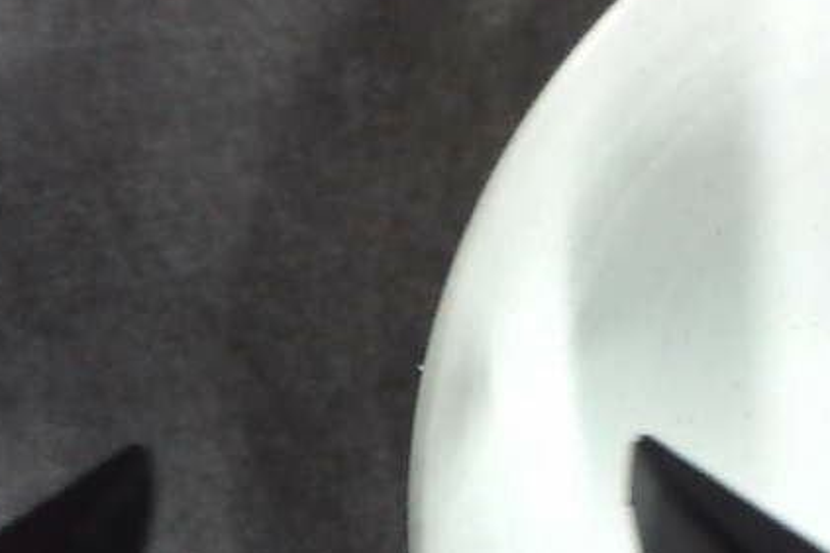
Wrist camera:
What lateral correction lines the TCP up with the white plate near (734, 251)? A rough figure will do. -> Around 58 mm to the right.
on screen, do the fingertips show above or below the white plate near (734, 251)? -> In the image, the fingertips are below the white plate near (734, 251).
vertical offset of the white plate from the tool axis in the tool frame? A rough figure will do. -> Approximately 17 mm up.
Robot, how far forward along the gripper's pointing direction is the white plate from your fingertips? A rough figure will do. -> Looks like 39 mm.
